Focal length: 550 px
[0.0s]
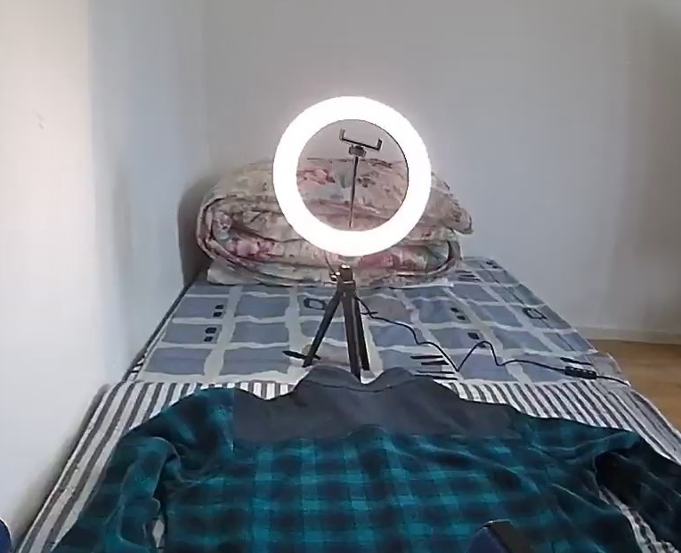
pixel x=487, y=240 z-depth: 2.0 meters
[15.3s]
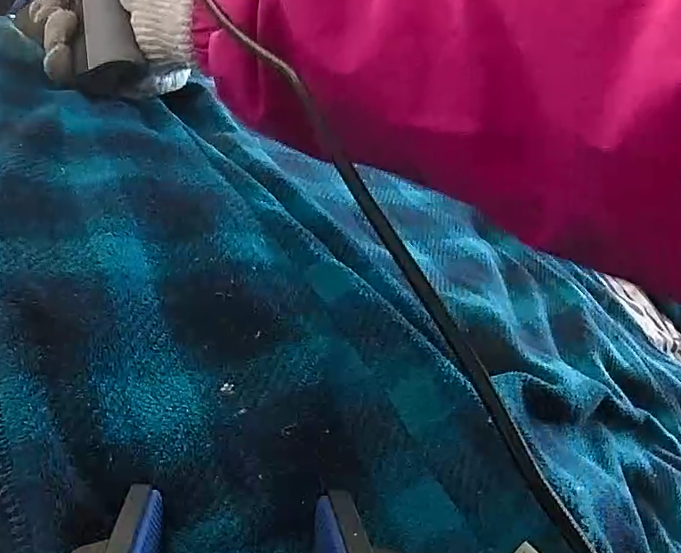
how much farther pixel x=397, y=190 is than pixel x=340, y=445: 0.2 meters
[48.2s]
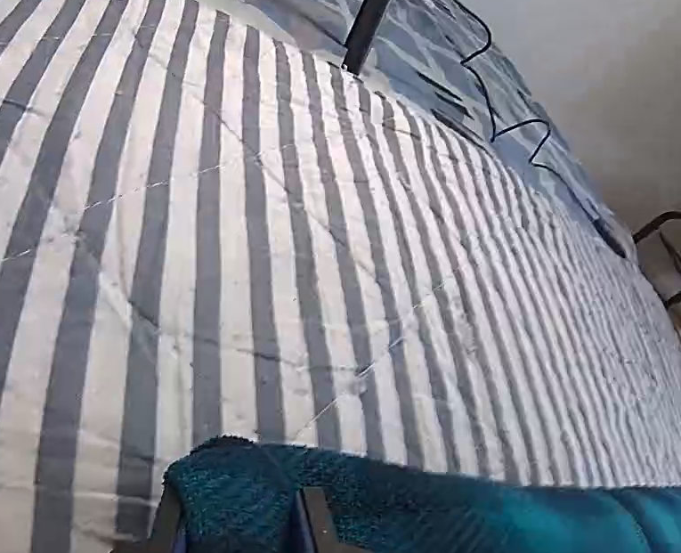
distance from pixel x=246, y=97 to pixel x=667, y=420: 0.5 meters
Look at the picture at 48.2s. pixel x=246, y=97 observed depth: 0.3 meters
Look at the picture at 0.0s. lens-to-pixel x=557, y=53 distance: 1.9 meters
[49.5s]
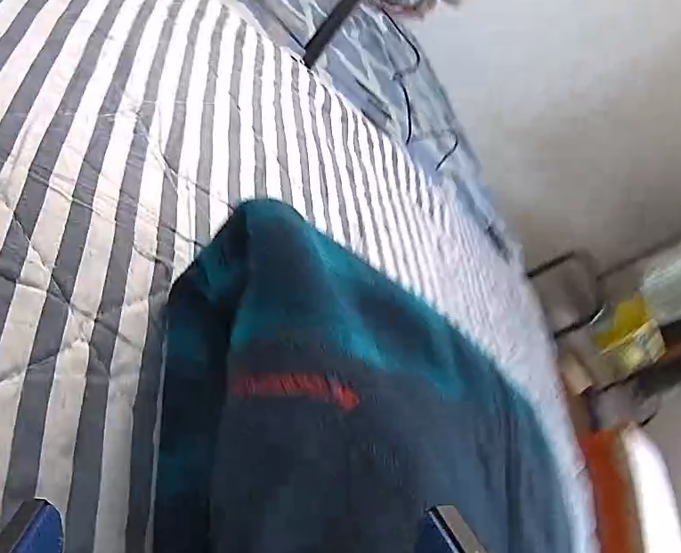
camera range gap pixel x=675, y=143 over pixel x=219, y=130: 1.6 meters
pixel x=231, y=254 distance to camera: 0.2 meters
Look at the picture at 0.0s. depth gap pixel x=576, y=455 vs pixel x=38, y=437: 0.1 meters
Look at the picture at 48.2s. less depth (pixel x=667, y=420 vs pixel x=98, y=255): Pixel x=98, y=255
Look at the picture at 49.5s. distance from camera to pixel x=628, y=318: 2.6 meters
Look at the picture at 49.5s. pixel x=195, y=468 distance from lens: 0.2 meters
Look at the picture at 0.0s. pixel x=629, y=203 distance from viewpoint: 2.0 meters
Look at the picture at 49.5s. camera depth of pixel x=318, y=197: 0.4 meters
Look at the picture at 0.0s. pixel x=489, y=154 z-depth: 1.9 meters
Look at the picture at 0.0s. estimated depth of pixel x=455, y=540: 0.5 meters
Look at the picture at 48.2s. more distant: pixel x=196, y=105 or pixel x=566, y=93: Pixel x=566, y=93
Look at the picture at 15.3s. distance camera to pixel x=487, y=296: 0.3 meters
